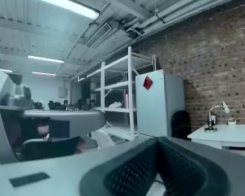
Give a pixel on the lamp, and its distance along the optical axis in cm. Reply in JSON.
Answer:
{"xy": [211, 128], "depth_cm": 112.0}

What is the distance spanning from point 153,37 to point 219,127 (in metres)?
1.987

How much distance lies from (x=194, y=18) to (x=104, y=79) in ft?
6.727

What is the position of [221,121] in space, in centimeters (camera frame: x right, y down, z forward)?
(125.9, 36.5, 128.5)

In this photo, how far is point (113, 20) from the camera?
7.459 feet

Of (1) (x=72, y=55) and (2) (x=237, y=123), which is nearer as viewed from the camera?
(2) (x=237, y=123)

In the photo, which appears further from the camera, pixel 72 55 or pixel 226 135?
pixel 72 55

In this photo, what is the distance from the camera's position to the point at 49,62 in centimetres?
461.3

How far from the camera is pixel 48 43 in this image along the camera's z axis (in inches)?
134.23

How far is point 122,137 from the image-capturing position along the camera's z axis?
197.5 centimetres

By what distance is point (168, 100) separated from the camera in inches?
54.78

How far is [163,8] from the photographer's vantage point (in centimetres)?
170.5

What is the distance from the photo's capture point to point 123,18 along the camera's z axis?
2.254 meters

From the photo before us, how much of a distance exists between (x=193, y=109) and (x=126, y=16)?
216.5 centimetres

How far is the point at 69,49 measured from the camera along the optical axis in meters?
3.844

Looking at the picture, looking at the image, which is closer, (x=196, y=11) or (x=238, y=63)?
(x=238, y=63)

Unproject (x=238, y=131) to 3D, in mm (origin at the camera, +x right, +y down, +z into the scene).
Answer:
(1154, 406, 903)

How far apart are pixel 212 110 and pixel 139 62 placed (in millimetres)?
1451
